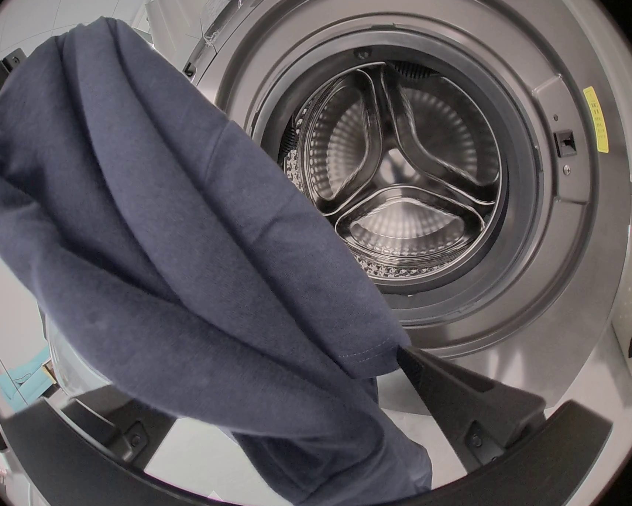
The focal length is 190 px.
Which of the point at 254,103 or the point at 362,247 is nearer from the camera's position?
the point at 254,103

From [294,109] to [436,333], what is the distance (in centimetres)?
32.7

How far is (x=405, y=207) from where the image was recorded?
17.25 inches

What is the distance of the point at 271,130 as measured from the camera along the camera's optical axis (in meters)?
0.20

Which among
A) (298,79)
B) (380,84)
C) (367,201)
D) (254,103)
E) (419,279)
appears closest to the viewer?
(298,79)

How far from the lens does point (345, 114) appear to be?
40.3cm

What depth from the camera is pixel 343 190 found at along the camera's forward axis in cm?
49.4

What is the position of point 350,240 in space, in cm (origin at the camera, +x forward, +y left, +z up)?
(54.5, -9.8, 3.4)

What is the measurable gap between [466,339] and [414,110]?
0.43 m

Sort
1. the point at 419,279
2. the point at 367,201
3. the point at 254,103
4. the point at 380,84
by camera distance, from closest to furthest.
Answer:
the point at 254,103 < the point at 419,279 < the point at 380,84 < the point at 367,201

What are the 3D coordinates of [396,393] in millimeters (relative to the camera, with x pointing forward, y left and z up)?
(304, -159, -269)

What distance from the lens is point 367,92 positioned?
349 mm

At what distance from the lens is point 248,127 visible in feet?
0.67

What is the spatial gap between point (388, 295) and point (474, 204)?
0.31 m

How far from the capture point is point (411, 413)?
32.2 centimetres

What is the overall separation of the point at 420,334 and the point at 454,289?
7.4 cm

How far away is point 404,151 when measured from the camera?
36.3 cm

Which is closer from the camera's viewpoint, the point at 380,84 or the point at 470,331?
the point at 470,331

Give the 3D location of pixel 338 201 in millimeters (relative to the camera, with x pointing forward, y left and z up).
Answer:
(517, -63, 143)

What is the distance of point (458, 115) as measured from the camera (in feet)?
0.96

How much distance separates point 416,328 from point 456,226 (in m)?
0.31

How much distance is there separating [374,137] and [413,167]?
0.11m

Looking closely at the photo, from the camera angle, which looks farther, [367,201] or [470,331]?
[367,201]
